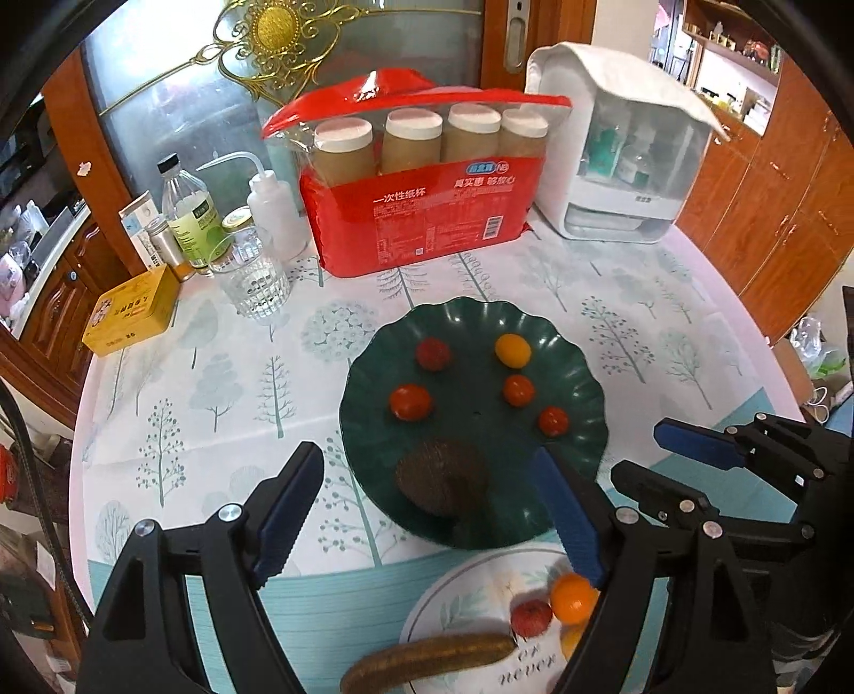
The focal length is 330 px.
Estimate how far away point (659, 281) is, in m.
0.41
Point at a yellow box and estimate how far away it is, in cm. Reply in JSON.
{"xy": [149, 314], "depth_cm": 32.6}
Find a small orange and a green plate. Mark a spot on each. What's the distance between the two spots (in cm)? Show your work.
Small orange: pixel (511, 348), depth ≈ 30.5 cm
Green plate: pixel (469, 410), depth ≈ 29.7 cm
Gap in the image plane ≈ 7.1 cm
Depth gap = 30.5 − 29.7 = 0.8 cm
Distance = √(gap in the image plane² + depth gap²) = √(7.1² + 0.8²) = 7.1 cm
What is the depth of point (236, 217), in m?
0.38
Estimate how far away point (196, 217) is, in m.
0.33
